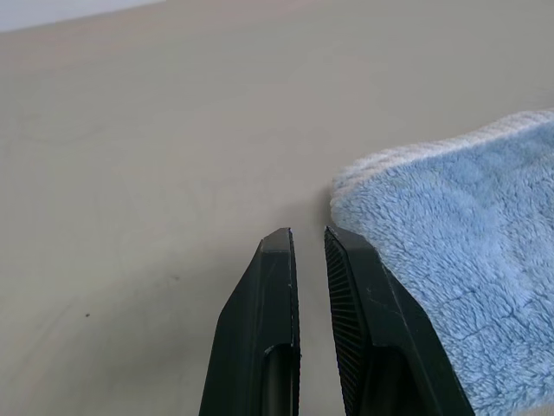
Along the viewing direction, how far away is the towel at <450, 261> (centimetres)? approximately 10.9 centimetres
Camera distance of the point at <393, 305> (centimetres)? approximately 6.5 centimetres
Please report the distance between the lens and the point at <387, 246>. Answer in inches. approximately 4.4 inches
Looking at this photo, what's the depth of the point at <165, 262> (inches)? approximately 6.2 inches
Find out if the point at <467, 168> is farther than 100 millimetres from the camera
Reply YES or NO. YES
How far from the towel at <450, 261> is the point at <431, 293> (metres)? approximately 0.014 metres
